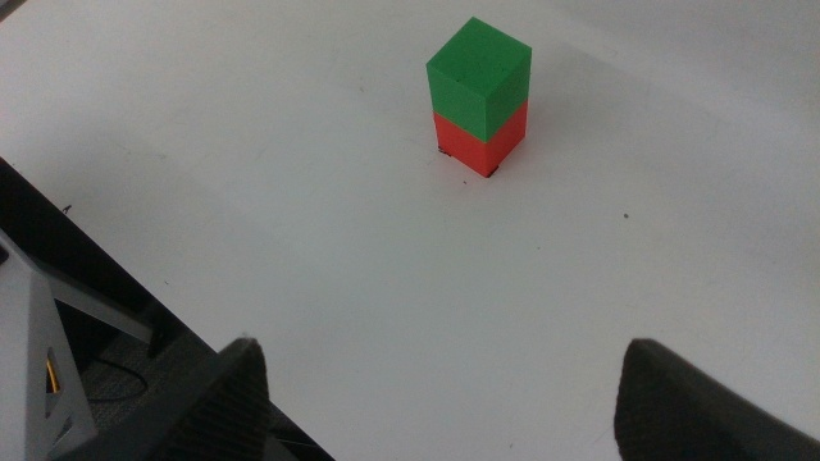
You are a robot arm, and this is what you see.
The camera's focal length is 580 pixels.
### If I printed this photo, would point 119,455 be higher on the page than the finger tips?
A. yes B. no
B

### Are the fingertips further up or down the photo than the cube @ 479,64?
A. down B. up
A

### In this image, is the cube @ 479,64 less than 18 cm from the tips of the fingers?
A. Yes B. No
B

